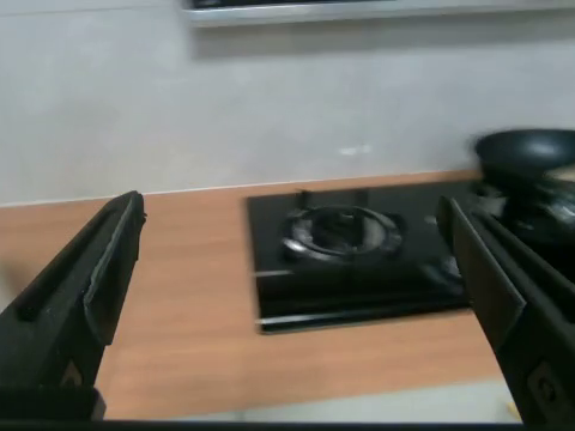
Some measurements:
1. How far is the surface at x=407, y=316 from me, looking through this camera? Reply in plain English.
The surface at x=407, y=316 is at a depth of 57.7 centimetres.
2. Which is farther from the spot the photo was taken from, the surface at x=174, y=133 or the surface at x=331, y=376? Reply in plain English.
Of the pair the surface at x=174, y=133 and the surface at x=331, y=376, the one farther out is the surface at x=174, y=133.
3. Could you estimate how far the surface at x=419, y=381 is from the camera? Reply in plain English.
From where the picture was taken, the surface at x=419, y=381 is about 48.4 centimetres away.
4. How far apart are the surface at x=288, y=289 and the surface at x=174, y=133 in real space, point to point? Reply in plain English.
In the real scene, the surface at x=288, y=289 and the surface at x=174, y=133 are separated by 50.0 centimetres, point to point.
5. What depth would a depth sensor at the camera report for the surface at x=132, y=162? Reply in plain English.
Along the camera's viewing axis, the surface at x=132, y=162 is 91.6 centimetres out.
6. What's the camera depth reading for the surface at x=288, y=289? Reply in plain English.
As far as I can tell, the surface at x=288, y=289 is 61.8 centimetres from the camera.
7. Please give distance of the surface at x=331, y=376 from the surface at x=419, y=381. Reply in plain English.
Taking depth into account, the surface at x=331, y=376 and the surface at x=419, y=381 are 10.8 centimetres apart.
